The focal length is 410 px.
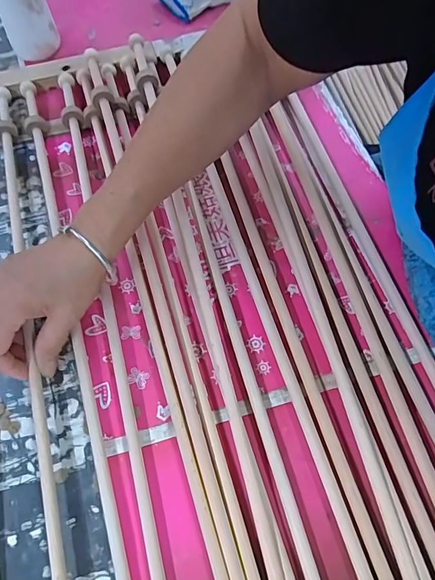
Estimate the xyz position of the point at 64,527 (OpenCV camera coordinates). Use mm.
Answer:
(-121, 187, 297)

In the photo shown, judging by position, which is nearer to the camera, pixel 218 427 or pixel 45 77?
pixel 218 427

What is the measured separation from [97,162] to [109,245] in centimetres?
18.6

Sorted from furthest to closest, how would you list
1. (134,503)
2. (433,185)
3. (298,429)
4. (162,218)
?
1. (162,218)
2. (298,429)
3. (134,503)
4. (433,185)

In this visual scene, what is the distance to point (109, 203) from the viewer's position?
0.325m

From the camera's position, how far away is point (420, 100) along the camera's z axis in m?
0.260

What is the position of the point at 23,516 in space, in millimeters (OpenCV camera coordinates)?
(-155, 181, 300)

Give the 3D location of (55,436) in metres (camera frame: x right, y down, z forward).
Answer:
(-0.140, 0.126, 0.329)

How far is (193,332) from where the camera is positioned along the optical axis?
14.95 inches

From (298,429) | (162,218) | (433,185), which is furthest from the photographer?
(162,218)

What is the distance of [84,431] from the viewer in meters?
0.333

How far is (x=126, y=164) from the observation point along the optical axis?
336 mm

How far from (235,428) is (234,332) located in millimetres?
87

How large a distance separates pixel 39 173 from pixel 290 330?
1.069 feet

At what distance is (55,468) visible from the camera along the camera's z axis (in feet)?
1.037

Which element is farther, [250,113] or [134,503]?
[250,113]

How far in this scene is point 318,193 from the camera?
17.72 inches

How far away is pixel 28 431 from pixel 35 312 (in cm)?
10.8

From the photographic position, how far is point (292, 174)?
0.465 meters

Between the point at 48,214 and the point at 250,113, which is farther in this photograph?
the point at 48,214

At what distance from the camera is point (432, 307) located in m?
0.330

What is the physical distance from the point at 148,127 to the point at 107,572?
1.154 feet

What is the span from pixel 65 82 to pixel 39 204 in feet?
0.543
